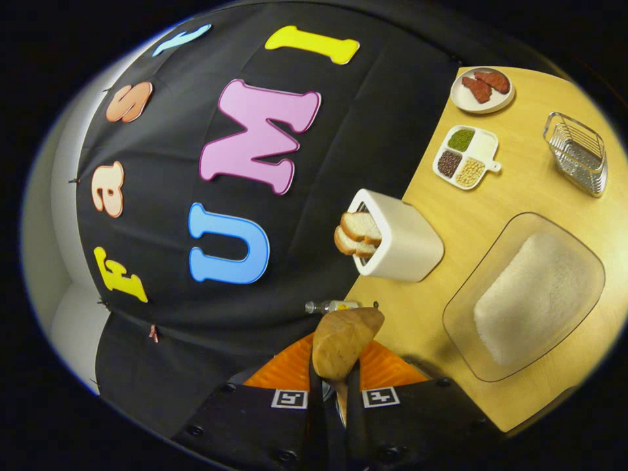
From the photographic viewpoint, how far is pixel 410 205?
20.82 inches

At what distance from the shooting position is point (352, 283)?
79.9 centimetres

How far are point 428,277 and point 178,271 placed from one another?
32.78 inches

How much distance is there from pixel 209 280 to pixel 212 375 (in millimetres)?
743

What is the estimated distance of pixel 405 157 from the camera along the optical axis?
58.5cm

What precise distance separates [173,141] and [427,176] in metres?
0.759

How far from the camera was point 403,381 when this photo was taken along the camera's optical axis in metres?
0.064

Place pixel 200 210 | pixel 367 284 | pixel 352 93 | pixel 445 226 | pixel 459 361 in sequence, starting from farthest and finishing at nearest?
pixel 367 284 → pixel 200 210 → pixel 352 93 → pixel 445 226 → pixel 459 361

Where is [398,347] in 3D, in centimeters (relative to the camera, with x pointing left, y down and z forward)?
(-21.2, 32.9, 43.4)

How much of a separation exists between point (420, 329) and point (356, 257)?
0.247 metres

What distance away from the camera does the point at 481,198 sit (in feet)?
1.007

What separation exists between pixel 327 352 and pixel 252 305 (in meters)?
0.784

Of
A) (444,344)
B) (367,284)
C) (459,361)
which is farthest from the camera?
(367,284)

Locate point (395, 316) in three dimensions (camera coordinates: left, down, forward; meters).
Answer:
(-0.213, 0.246, 0.487)

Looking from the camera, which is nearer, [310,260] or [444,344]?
[444,344]

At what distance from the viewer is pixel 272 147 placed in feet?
1.770

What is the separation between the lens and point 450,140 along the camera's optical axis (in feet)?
1.249

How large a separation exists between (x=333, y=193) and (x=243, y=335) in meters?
0.791

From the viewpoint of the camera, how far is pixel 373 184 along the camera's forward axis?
62.2 centimetres

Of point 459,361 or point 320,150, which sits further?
point 320,150

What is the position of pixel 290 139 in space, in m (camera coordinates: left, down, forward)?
(0.072, -0.307, 0.534)

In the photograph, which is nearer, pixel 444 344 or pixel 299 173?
pixel 444 344

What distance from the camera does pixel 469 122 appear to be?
32.4 cm
